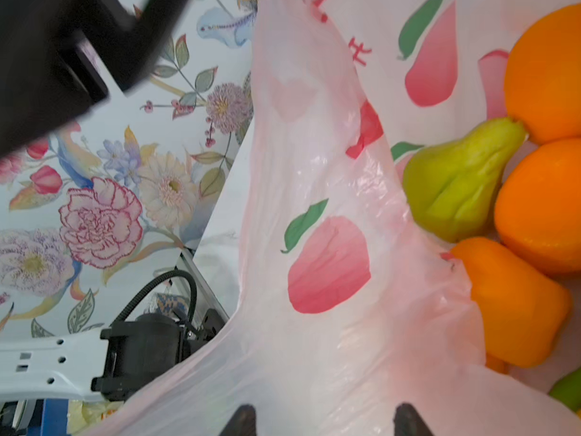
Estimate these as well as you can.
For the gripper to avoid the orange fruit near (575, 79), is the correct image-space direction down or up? Down.
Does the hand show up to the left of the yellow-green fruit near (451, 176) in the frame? Yes.
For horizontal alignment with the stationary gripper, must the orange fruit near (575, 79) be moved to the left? Yes.
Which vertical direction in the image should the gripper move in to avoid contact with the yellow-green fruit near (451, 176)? Down.
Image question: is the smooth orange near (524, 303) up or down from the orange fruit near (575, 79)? Down.
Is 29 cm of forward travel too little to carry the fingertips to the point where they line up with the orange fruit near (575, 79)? No.
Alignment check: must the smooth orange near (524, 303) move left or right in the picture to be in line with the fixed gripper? Left.
